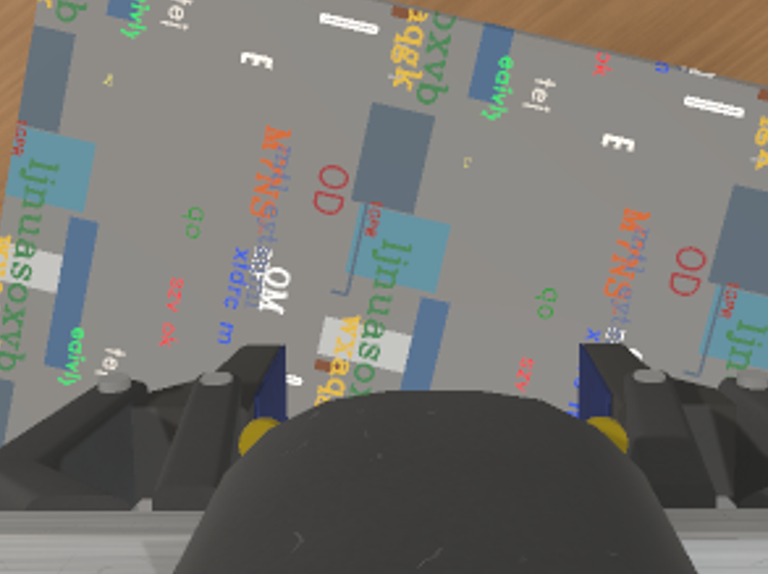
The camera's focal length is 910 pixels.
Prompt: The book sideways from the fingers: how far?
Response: left: 0.6 centimeters

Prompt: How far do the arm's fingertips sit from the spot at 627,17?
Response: 11.1 centimeters

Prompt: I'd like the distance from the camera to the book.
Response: 21.3 centimeters

